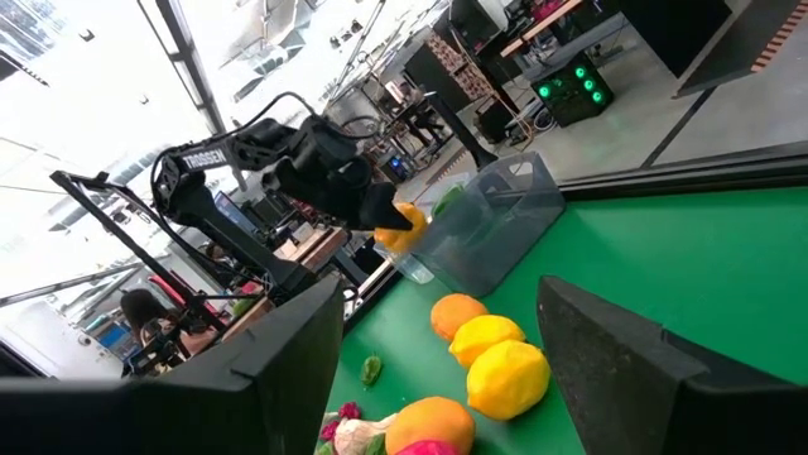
**Question:** How much more forward travel do the fingers need to be level with the lemon at <509, 373>?
1) 0.158m
2) 0.084m
**Answer:** 1

**Question:** Are my fingertips within 0.8m of the orange at <456, 309>?
1) No
2) Yes
**Answer:** 2

**Question:** Need to align with the lemon at <509, 373>: what's my horizontal and vertical correction?
1) right by 0.071m; down by 0.159m
2) left by 0.071m; down by 0.159m
3) left by 0.071m; up by 0.159m
4) right by 0.071m; up by 0.159m
**Answer:** 1

